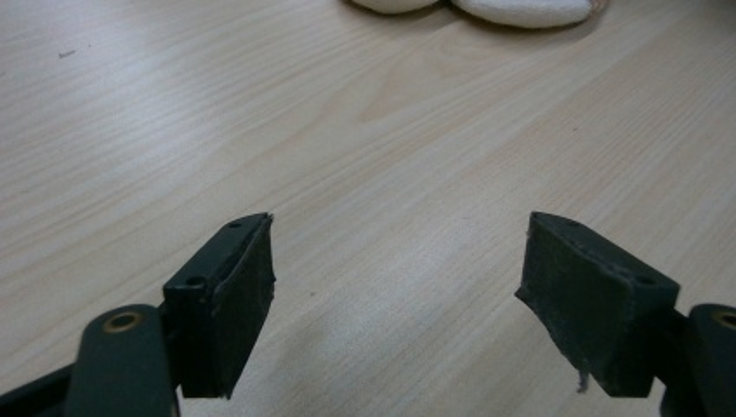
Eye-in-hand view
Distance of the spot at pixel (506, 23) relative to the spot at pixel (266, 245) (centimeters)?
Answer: Approximately 22.1cm
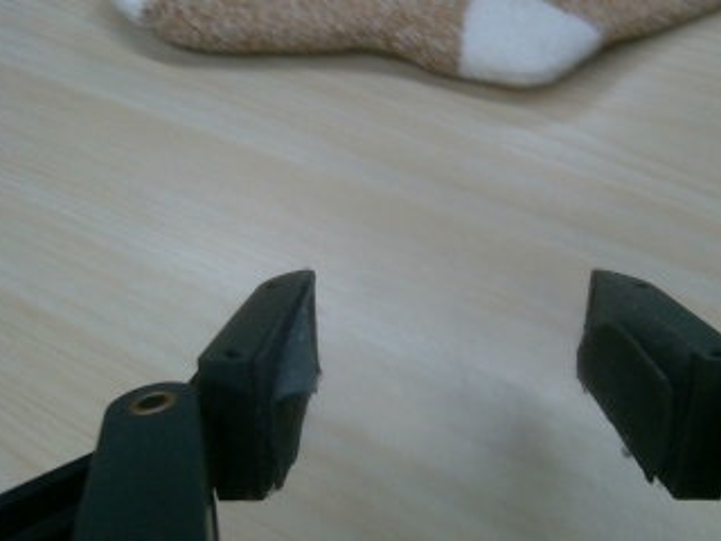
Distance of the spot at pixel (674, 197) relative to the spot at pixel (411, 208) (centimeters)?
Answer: Approximately 8.9cm
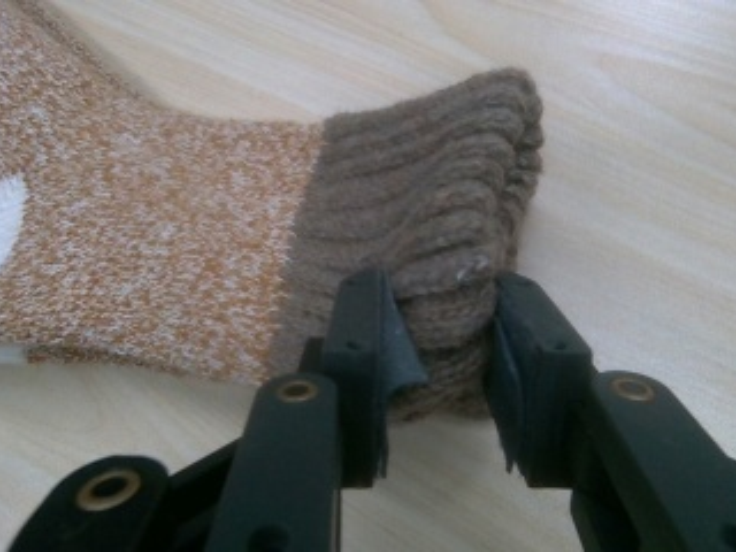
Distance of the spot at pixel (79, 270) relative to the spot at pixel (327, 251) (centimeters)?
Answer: Approximately 7.5cm
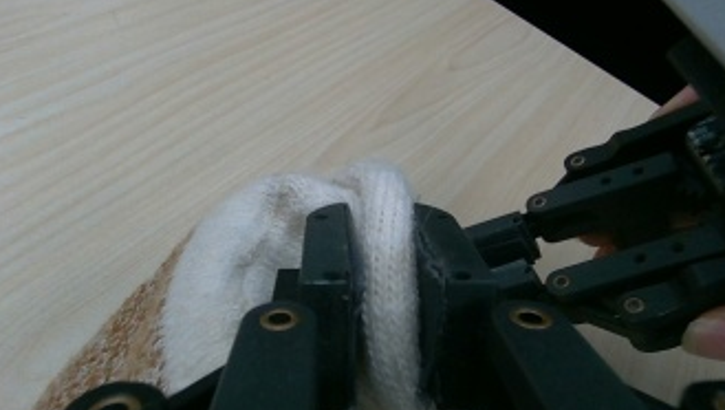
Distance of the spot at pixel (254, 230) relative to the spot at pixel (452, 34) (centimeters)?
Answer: Approximately 31.5cm
